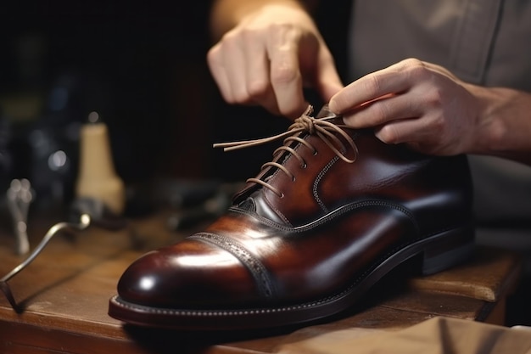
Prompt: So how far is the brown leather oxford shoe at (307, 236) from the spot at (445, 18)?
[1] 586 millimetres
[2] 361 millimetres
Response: [2]

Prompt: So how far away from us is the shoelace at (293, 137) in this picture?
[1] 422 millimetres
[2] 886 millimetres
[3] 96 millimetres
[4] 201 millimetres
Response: [2]

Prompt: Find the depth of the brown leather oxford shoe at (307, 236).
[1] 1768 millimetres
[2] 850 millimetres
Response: [2]

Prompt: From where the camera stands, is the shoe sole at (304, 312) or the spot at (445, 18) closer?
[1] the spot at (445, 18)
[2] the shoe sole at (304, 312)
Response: [2]

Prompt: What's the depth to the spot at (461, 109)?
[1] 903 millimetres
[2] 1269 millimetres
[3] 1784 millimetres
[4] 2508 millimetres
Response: [1]

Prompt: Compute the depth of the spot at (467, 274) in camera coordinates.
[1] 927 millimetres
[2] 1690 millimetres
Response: [1]

